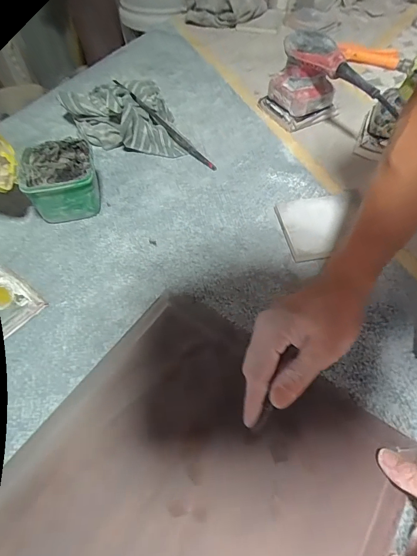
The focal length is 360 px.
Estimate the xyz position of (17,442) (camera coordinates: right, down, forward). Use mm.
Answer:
(-185, 160, 349)

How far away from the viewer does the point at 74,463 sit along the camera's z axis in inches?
12.80

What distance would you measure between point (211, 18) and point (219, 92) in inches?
12.93

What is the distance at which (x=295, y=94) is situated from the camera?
610mm

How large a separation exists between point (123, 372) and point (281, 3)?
3.191 ft

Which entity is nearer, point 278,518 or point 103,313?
point 278,518

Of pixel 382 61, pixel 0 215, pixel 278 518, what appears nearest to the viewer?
pixel 278 518

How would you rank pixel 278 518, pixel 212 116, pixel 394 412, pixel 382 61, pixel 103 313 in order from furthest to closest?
pixel 382 61
pixel 212 116
pixel 103 313
pixel 394 412
pixel 278 518

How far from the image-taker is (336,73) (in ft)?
1.82

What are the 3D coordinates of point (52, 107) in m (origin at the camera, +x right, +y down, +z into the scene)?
(-0.308, -0.336, 0.710)

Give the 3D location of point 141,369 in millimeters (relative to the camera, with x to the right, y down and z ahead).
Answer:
(-69, 94, 371)

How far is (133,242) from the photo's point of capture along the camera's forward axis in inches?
19.53

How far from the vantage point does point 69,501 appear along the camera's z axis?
0.31 m

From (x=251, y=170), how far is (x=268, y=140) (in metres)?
0.08

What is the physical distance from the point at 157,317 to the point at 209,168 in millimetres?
289

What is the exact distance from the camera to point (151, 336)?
395mm

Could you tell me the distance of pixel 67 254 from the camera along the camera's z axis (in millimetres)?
487

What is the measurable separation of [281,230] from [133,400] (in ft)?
0.97

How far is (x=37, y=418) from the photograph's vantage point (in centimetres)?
36.2

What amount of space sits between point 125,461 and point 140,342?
0.379 feet

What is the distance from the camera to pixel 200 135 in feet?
2.09

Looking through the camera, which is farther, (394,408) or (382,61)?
(382,61)

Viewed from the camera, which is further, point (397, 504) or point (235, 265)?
point (235, 265)
